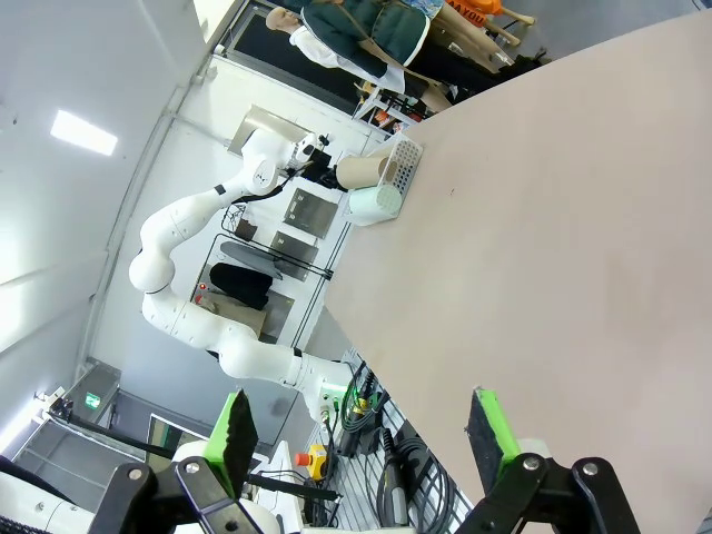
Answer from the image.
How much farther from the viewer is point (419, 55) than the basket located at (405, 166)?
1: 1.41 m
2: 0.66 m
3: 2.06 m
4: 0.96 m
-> 4
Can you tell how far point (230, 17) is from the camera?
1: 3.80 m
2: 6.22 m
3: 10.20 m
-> 1
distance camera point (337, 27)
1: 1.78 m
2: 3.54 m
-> 1
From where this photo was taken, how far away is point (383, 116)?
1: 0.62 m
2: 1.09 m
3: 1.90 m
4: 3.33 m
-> 4
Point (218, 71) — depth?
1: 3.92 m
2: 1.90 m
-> 1
